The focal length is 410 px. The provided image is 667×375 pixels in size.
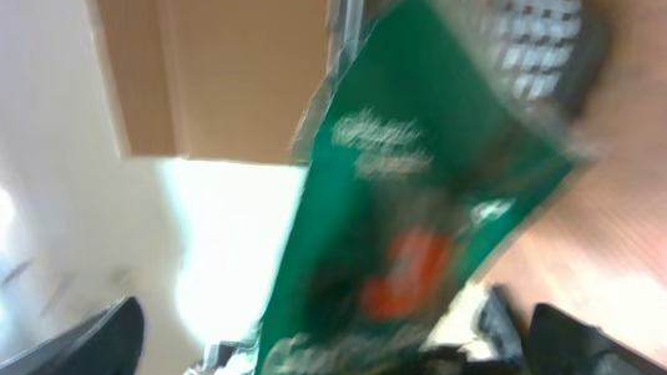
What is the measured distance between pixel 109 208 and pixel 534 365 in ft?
9.655

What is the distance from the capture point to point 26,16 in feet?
6.358

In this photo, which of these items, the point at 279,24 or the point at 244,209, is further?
the point at 244,209

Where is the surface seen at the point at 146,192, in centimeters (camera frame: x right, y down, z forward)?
(-120.2, 3.1, 260.1)

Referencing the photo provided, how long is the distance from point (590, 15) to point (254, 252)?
2.661 m

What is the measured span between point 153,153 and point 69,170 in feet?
6.082

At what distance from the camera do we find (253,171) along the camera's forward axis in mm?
2593

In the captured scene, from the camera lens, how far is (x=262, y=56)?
0.860 m

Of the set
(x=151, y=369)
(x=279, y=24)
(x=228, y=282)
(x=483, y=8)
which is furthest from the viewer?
(x=151, y=369)

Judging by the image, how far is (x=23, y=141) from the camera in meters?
2.253

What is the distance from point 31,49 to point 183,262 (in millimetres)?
1598

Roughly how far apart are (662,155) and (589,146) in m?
0.092

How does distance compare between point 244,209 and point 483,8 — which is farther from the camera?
point 244,209

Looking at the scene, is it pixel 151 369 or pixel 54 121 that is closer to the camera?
pixel 54 121

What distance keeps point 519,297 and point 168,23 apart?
32.17 inches

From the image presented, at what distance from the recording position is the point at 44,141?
228.4cm

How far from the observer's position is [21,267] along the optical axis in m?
2.412

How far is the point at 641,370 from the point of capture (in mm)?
64

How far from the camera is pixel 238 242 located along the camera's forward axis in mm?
2837

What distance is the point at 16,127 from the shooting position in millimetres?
2204

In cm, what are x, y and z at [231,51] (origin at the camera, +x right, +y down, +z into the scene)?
(-21.8, -29.0, 85.2)

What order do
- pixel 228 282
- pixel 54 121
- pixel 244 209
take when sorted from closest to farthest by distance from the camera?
pixel 54 121, pixel 244 209, pixel 228 282

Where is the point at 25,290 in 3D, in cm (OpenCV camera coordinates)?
(-185.5, 62.3, 244.2)
